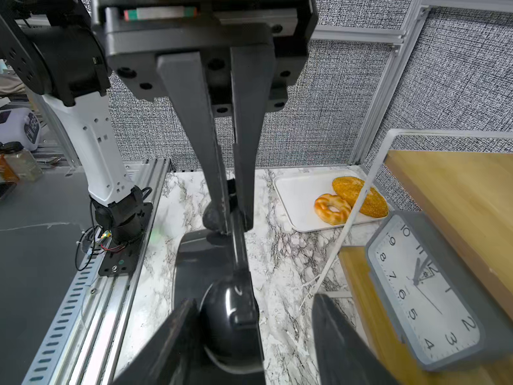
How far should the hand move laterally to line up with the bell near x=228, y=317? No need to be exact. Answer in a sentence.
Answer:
For the fingers to line up with the bell near x=228, y=317, the hand should shift 0.01 metres to the left.
